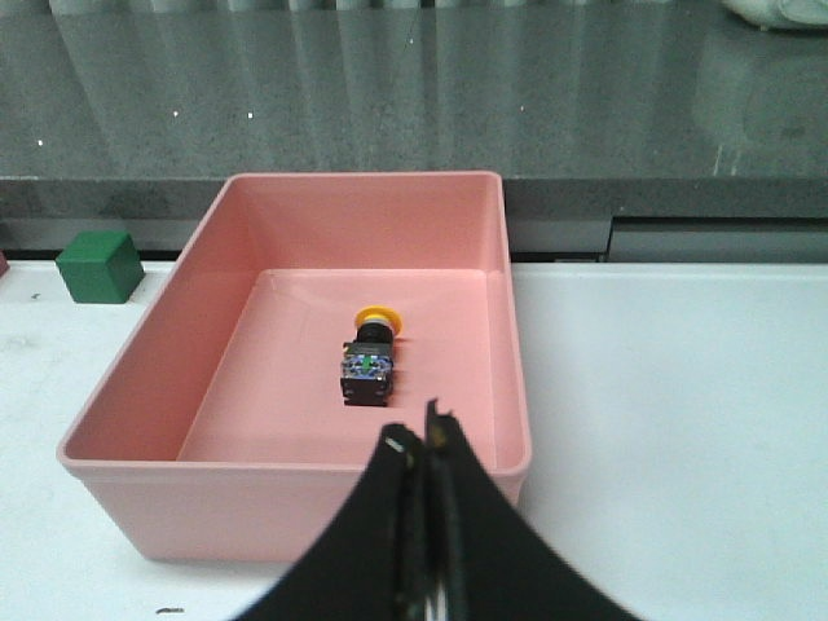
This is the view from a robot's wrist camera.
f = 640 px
If I wanted my jaws lined up with the pink bin @ column 216, row 443, how far would I slide sideways in cm? A rough figure will do. Format: JSON Use signs: + is left.
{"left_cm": 14}

Going 50 centimetres along the direction the fingers point: short of the pink bin @ column 216, row 443 still? Format: JSON
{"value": false}

